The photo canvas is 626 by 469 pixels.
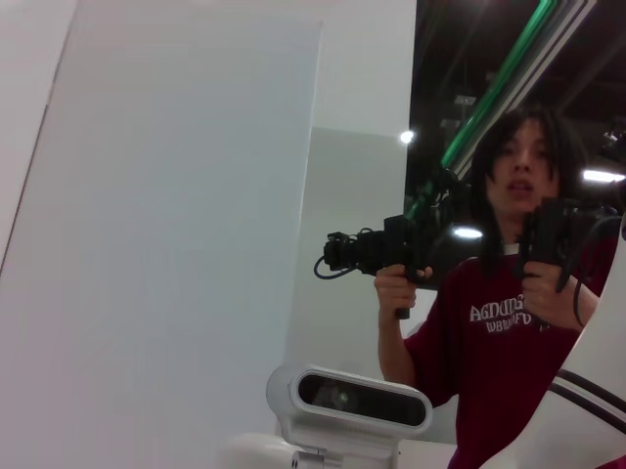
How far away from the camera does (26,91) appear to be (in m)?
0.818

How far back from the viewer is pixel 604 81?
12.521 feet

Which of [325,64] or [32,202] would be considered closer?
[32,202]

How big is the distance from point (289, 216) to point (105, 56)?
0.373 metres

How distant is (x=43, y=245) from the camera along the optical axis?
82.2 cm

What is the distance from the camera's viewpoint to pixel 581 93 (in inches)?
155.77

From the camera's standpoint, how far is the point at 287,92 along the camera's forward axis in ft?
3.034

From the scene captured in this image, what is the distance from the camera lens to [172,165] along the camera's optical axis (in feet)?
2.864

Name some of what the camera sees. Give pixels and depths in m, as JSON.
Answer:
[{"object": "person", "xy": [509, 294], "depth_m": 1.057}]

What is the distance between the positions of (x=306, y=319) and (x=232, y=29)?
3.383 ft

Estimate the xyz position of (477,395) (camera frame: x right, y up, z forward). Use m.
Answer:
(0.303, -0.281, 1.064)

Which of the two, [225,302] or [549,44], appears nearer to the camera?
[225,302]

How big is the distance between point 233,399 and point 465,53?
3428 mm

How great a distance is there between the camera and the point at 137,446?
75.9 centimetres

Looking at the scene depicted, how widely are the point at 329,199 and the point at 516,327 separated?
925mm

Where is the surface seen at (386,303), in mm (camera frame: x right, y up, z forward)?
(127, -105, 943)

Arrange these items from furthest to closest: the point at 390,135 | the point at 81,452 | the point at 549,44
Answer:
1. the point at 549,44
2. the point at 390,135
3. the point at 81,452

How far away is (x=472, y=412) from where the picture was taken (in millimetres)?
1065
